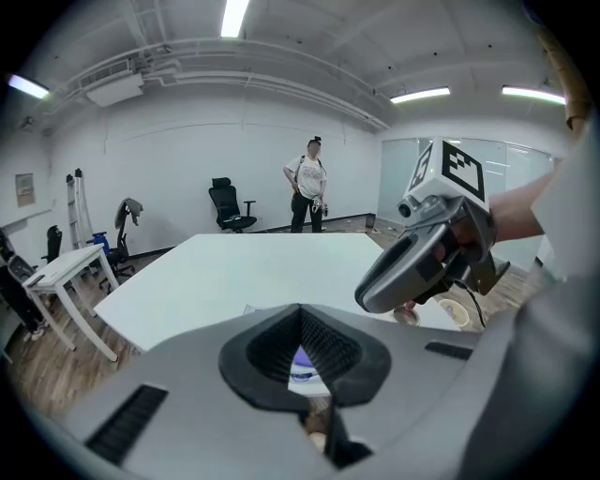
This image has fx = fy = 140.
- Would you say pixel (294,179) is behind pixel (367,189), depth-wise, from the camera's view?
= No
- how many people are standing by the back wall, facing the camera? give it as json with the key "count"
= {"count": 1}
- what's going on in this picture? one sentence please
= a wide-angle view from a gripper over a white table in a white-walled room, with someone's arm holding another gripper with a marker cube on the right and a person standing in the background.
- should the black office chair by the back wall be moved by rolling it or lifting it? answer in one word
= rolling
- Tell me the distance between pixel (350,149) and the person at (307,187). Give it in feet. Just the number.
= 7.3
